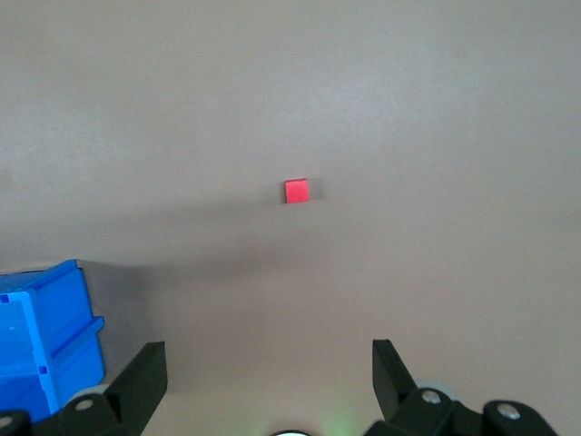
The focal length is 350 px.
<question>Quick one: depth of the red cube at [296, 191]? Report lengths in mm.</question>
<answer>Around 566 mm.</answer>
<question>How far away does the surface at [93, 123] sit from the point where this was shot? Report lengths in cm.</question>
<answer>Around 58.3 cm.</answer>
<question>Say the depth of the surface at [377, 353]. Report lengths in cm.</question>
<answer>Around 13.8 cm.</answer>
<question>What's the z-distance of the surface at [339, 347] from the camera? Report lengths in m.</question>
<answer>Around 0.656 m.</answer>
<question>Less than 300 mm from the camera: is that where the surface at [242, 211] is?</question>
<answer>Nope.</answer>
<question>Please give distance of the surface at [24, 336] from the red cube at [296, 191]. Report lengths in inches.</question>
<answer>Around 23.1 in.</answer>
